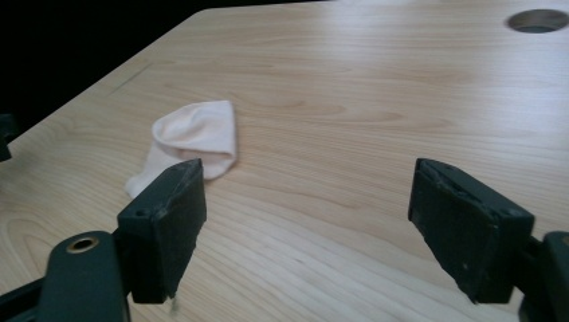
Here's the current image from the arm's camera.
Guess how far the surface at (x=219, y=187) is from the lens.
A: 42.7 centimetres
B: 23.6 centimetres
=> B: 23.6 centimetres
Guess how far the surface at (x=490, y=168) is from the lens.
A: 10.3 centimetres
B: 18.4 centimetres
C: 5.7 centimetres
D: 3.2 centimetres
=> B: 18.4 centimetres
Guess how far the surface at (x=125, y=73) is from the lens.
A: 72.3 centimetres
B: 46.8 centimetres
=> B: 46.8 centimetres
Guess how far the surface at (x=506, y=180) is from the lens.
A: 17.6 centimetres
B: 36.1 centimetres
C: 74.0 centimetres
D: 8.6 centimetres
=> A: 17.6 centimetres
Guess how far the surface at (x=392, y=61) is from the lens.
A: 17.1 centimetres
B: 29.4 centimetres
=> B: 29.4 centimetres
